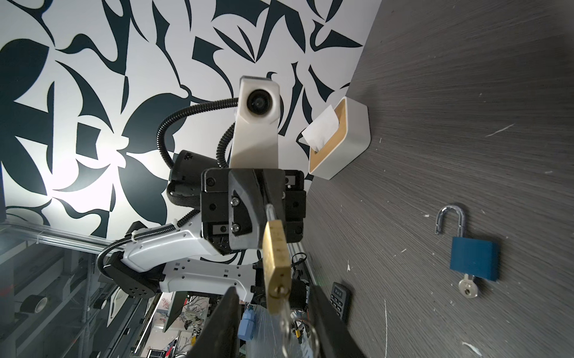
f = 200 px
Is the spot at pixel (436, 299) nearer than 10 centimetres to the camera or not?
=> no
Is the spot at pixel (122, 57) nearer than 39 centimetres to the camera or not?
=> no
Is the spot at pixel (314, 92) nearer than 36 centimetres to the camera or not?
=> no
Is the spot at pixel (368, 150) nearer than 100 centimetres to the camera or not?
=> yes
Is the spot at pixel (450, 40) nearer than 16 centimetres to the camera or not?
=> no
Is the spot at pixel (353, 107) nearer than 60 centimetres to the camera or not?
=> yes
